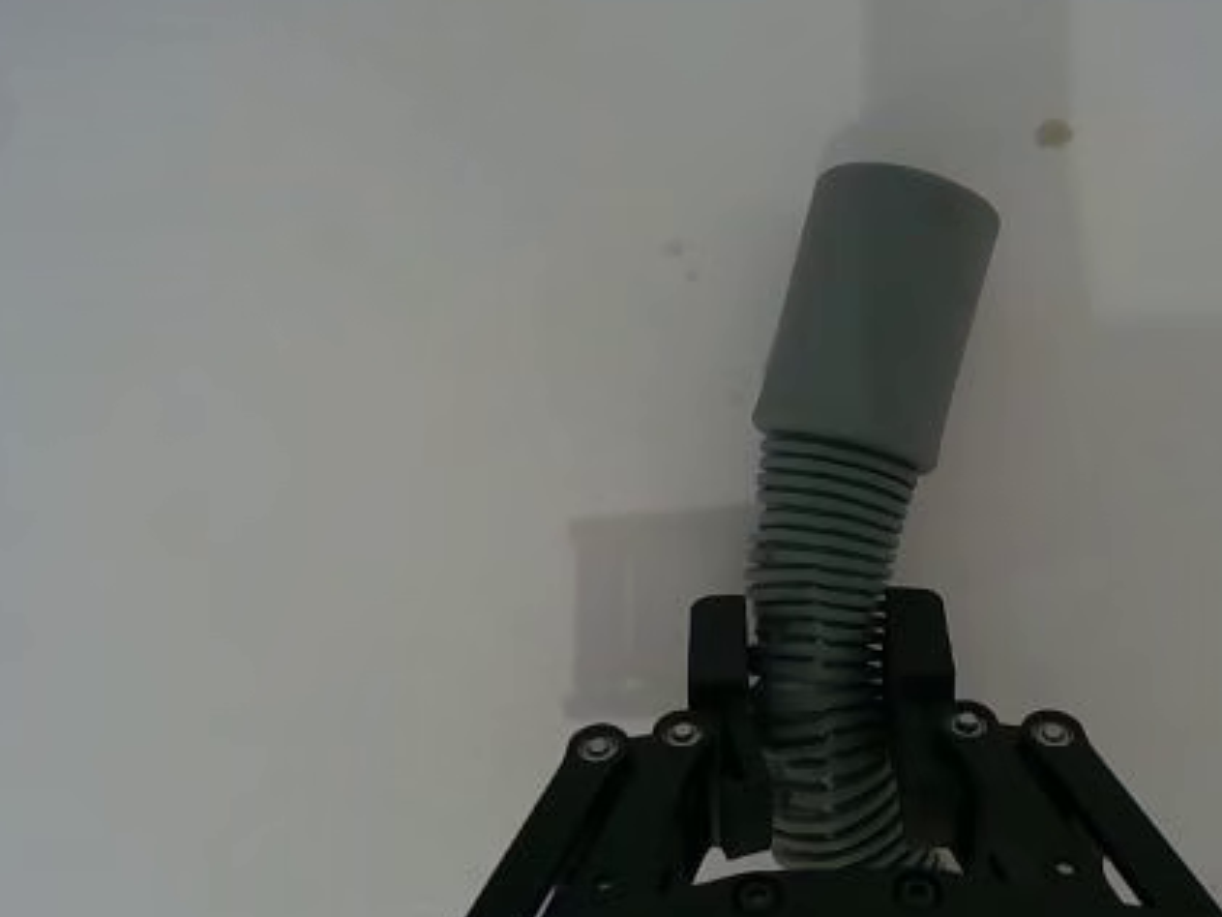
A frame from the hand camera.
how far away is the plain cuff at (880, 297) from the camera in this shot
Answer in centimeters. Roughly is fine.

I'd estimate 16 cm.

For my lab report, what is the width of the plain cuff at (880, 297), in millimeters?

Maybe 27 mm.

